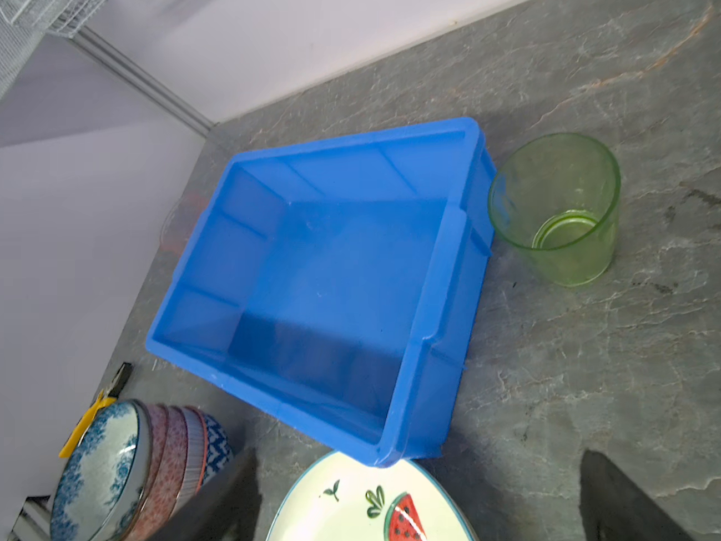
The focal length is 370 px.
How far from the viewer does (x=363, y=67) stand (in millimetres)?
598

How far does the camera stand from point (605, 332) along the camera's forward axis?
0.252 m

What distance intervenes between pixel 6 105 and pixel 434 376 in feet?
2.768

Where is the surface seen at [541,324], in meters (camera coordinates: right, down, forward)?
(0.147, 0.040, 0.283)

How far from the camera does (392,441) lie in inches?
8.90

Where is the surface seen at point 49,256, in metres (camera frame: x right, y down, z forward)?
(-0.531, -0.024, 0.748)

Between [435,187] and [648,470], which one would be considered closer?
[648,470]

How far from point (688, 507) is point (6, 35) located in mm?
901

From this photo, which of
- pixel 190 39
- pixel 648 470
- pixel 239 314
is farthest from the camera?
pixel 190 39

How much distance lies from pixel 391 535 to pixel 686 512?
0.619ft

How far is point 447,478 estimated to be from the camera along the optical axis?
29.2 cm

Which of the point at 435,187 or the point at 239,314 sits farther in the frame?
the point at 239,314

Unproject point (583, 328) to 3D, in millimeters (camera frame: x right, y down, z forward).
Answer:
(170, 41, 262)

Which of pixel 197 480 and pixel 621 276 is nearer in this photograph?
pixel 621 276

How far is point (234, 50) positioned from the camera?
711mm

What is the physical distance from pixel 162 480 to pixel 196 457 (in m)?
0.031

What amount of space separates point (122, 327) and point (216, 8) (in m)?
0.579

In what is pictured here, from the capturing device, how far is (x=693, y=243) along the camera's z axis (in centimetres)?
23.3

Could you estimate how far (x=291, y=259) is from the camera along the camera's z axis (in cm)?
51.5

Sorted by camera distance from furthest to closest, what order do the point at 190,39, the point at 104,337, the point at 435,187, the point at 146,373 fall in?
the point at 104,337 > the point at 190,39 > the point at 146,373 > the point at 435,187

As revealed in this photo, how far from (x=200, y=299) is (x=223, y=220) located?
0.097m

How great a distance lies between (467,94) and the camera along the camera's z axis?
1.407 ft

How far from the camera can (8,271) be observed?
712 mm
